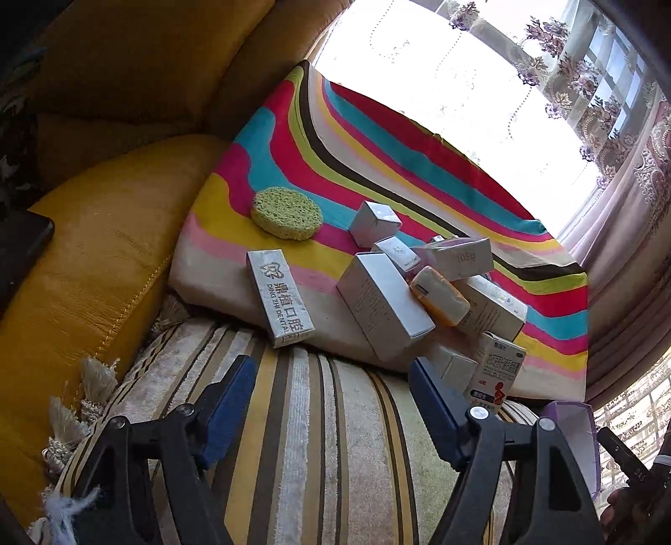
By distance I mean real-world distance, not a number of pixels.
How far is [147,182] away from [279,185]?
0.543 feet

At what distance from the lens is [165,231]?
18.0 cm

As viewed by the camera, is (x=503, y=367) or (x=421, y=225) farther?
(x=421, y=225)

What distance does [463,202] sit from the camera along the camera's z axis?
63.3 cm

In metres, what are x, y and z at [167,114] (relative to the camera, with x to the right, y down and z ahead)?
(-0.244, -0.261, 0.260)

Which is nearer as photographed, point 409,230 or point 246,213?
point 246,213

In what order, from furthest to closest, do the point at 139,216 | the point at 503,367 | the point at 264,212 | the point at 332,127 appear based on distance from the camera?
the point at 332,127, the point at 264,212, the point at 503,367, the point at 139,216

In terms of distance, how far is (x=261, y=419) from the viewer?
118 mm

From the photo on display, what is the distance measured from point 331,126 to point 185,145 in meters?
0.307

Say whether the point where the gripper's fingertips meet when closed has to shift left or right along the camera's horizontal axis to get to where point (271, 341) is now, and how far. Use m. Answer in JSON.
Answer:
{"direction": "left", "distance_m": 0.040}

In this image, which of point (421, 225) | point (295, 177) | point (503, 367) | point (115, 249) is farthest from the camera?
point (421, 225)

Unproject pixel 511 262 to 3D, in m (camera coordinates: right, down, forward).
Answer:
(0.484, -0.076, 0.574)

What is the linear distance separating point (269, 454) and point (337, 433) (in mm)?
42

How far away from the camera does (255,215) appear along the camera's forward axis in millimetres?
240

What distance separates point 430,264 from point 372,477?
0.607 ft

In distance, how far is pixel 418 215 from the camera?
449 mm

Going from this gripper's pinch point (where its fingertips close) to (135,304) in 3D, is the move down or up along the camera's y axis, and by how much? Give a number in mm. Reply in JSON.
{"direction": "up", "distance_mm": 25}

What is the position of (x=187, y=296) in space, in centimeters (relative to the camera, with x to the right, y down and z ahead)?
(-11.1, 0.5, 17.8)

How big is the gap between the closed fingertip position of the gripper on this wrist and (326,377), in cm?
4.6

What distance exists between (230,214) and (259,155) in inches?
3.15

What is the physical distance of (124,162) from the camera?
18.4 cm

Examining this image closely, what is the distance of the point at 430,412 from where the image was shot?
0.276 feet

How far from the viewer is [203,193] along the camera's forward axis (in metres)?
0.201

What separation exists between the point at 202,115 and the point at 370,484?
45.9 cm

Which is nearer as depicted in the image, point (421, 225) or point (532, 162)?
point (421, 225)

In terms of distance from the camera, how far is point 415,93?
0.531m

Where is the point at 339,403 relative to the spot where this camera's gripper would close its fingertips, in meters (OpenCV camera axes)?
(0.006, 0.035, 0.019)
